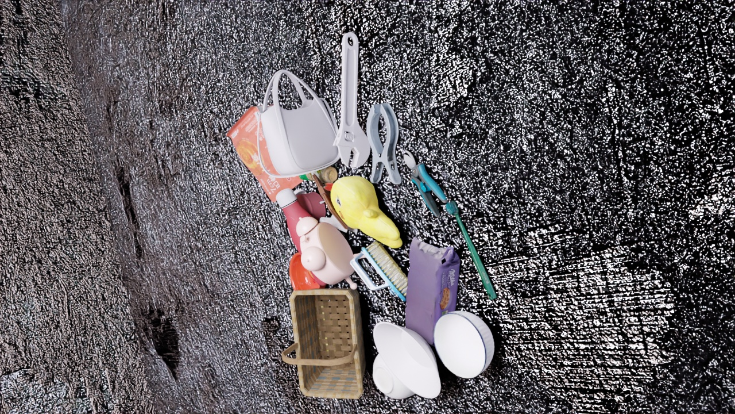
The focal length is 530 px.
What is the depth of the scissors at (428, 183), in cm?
99.4
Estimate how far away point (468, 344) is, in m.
0.916
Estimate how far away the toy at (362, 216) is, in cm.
108.4
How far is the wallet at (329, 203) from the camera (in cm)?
116.9
